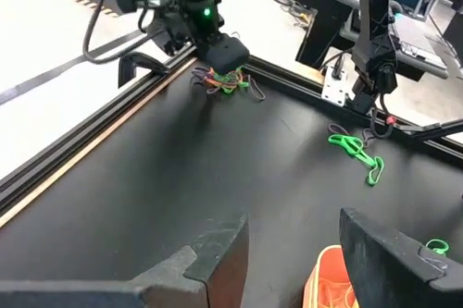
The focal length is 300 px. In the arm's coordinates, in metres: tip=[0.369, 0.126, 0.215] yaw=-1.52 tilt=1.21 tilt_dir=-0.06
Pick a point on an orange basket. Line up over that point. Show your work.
Orange basket: pixel (331, 304)
Spot straight below the gripper: below the image
Offset right in the image: about 0.120 m
Offset up in the image: about 0.072 m
Image right, in the arm's axes = (cos(yaw), sin(yaw)) = (cos(-1.52), sin(-1.52)) = (0.051, -0.999)
Image up, in the arm's axes = (-sin(yaw), cos(yaw)) = (0.999, 0.051)
Move = offset right * image right + offset up * image up = 0.120 * (0.051, -0.999) + 0.072 * (0.999, 0.051) = (0.078, -0.116) m
New position = tip + move = (0.369, 0.126) + (0.078, -0.116) = (0.447, 0.010) m
Distance to move = sqrt(0.078^2 + (-0.116)^2) = 0.140 m
Lined up before moving (within 0.02 m)? 0.140 >= 0.02, so no
